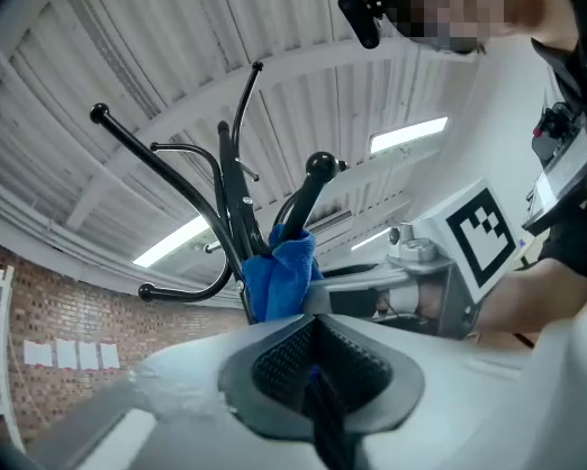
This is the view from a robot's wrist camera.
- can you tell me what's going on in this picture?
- a blue cloth is on a black rack with curved, ball-tipped arms, while a person beside it holds a device with a black and white square marker on it.
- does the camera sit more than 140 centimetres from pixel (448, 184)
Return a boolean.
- true
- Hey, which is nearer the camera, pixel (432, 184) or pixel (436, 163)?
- Closer: pixel (436, 163)
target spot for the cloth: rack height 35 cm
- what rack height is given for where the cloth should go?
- the rack height given is 35 cm.
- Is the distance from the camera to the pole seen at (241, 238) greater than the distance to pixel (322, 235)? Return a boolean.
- false
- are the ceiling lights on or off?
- the ceiling lights are on.
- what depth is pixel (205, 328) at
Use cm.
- It's about 326 centimetres away.
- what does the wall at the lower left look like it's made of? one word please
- brick
